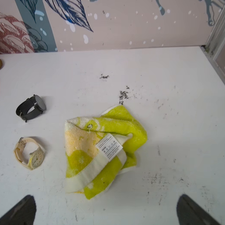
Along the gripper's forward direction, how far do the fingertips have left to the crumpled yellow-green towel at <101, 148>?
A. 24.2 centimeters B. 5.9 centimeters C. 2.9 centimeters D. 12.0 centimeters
D
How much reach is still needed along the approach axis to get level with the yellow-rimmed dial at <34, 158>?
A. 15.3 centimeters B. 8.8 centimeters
A
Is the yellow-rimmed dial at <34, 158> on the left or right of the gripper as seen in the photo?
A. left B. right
A
